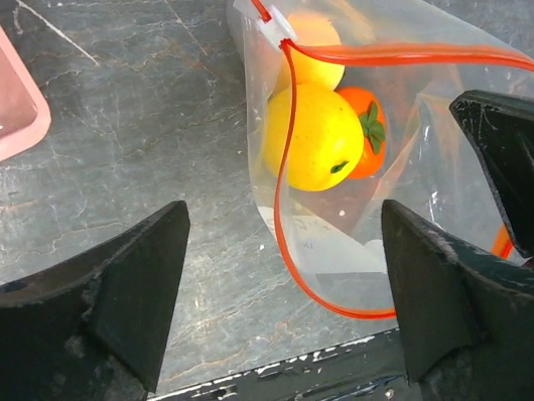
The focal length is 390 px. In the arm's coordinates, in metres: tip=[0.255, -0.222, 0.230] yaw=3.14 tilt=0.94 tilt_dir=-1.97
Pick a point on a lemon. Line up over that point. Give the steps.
Lemon: pixel (326, 146)
Going straight down, the gripper lands at: (170, 172)
Offset right in the image ~ 0.084 m
Offset up in the image ~ 0.022 m
Image right, in the arm's axes = (cos(yaw), sin(yaw)) = (cos(3.14), sin(3.14)) = (-1.000, 0.002)
Image up, in the arm's axes = (-sin(yaw), cos(yaw)) = (-0.002, -1.000)
Move = offset right * image right + offset up * image up = 0.084 * (-1.000, 0.002) + 0.022 * (-0.002, -1.000) = (-0.084, -0.022) m
New position = tip + move = (0.255, -0.222) + (-0.084, -0.022) = (0.171, -0.244) m
Length of the move = sqrt((-0.084)**2 + (-0.022)**2) = 0.087 m
Lined up already (within 0.02 m)? 0.087 >= 0.02, so no
